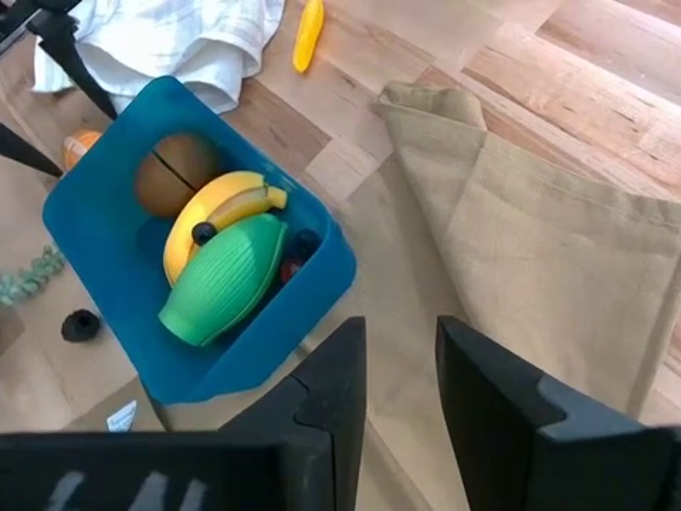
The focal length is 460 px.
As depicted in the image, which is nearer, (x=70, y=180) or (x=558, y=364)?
(x=558, y=364)

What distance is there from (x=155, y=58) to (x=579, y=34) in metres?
0.307

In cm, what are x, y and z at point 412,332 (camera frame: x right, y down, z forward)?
(4.1, 4.4, 26.2)

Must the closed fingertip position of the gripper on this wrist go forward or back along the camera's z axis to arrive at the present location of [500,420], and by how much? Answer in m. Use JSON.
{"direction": "back", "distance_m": 0.042}

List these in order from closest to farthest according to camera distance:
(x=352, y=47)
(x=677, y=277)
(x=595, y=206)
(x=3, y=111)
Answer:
(x=677, y=277) → (x=595, y=206) → (x=352, y=47) → (x=3, y=111)

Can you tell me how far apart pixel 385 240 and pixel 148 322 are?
15.0cm

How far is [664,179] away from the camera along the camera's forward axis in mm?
240

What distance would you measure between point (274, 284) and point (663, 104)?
24.8 centimetres

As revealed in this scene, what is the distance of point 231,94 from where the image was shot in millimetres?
352

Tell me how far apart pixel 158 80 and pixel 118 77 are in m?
0.082

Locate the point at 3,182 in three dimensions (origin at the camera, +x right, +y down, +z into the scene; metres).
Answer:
(-0.314, -0.068, 0.442)

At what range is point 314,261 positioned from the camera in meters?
0.225

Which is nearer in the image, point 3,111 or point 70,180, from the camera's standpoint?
point 70,180

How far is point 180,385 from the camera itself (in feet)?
0.788

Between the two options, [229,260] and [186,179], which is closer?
[229,260]

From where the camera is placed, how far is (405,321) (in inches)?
10.46

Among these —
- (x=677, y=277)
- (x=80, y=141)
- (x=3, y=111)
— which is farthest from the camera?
(x=3, y=111)

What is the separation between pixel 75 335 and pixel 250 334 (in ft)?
0.592

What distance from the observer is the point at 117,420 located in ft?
1.025

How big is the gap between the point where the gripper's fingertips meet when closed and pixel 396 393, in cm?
15.9

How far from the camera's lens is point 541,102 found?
0.277m

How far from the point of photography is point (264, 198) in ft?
0.986

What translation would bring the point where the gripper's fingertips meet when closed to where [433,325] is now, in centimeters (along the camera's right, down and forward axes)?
(3.7, 2.1, 15.0)

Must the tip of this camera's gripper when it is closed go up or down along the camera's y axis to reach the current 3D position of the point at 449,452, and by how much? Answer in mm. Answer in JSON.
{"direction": "down", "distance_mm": 84}

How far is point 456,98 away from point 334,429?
0.852 ft

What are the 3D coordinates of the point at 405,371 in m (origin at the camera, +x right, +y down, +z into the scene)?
(0.037, 0.065, 0.257)

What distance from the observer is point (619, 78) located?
0.868 feet
